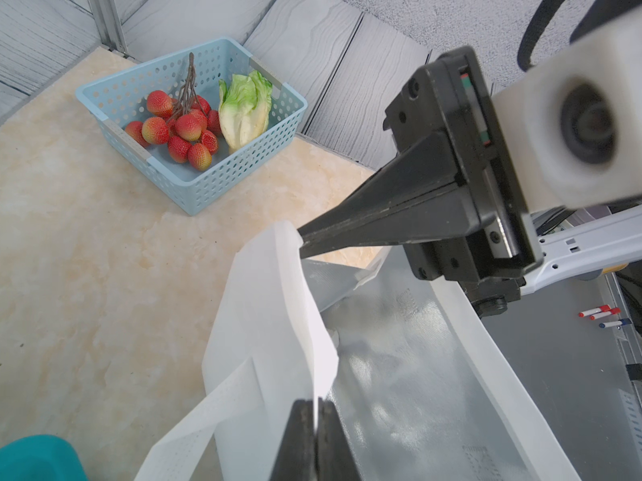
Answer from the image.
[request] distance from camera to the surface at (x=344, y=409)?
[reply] 0.301 m
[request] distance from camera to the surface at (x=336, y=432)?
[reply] 0.072 m
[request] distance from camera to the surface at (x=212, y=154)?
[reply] 0.463 m
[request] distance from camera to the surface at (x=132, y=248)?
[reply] 0.359 m
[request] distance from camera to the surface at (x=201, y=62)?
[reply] 0.492 m
